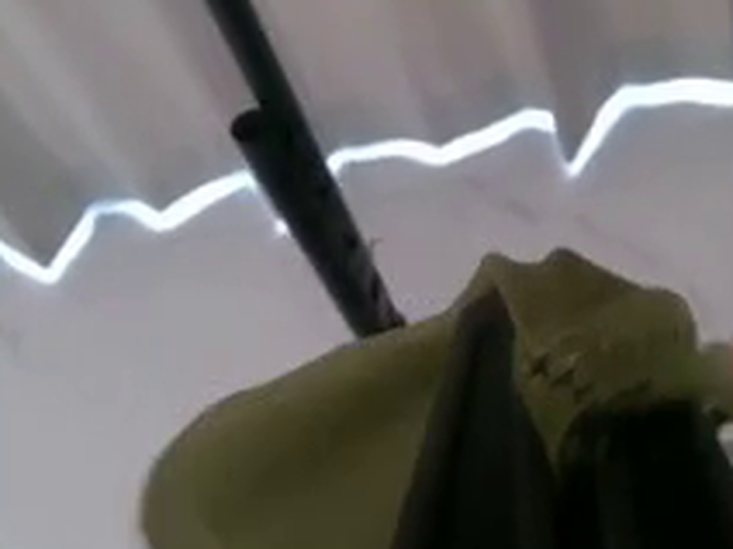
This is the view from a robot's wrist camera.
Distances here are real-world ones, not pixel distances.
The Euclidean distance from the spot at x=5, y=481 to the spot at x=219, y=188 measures 0.50 metres.
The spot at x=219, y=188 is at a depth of 1.66 metres.
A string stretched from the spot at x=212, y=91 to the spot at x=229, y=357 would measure 0.35 metres.
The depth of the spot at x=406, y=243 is 1.54 metres.
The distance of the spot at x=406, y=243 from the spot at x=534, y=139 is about 0.23 metres.
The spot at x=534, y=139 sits 1.57 metres from the camera.
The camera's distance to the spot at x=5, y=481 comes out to 1.49 metres.
